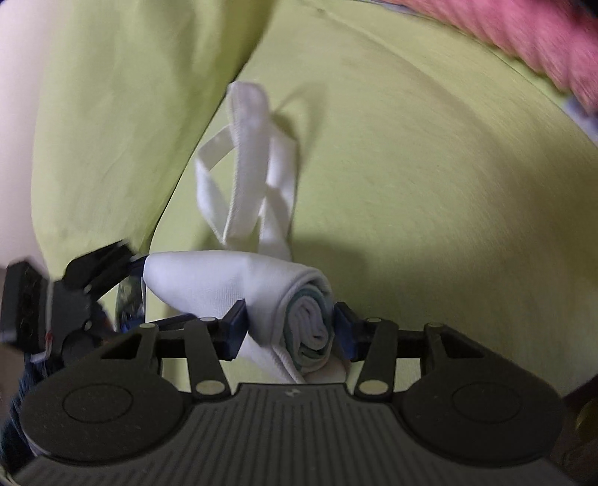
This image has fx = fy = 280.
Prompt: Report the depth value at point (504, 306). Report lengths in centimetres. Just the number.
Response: 10.5

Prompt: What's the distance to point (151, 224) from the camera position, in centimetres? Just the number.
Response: 79.1

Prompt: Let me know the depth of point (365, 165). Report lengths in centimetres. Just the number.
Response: 18.5

